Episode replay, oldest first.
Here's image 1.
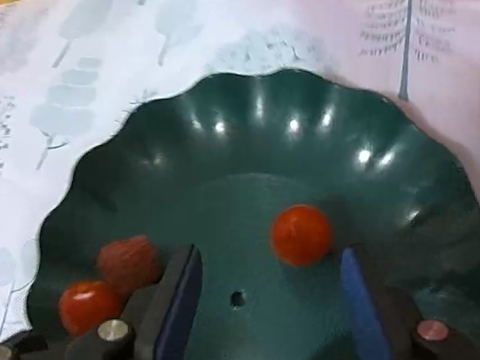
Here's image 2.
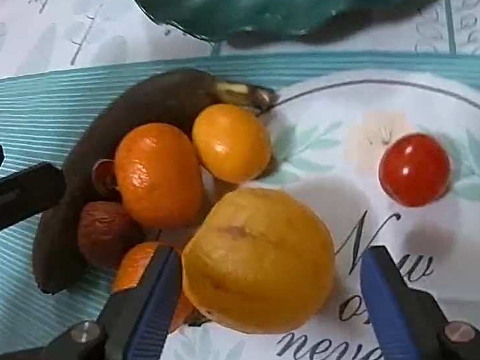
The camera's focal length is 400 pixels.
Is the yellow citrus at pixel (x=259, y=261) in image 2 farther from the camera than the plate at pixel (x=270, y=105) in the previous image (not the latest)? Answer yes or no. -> No
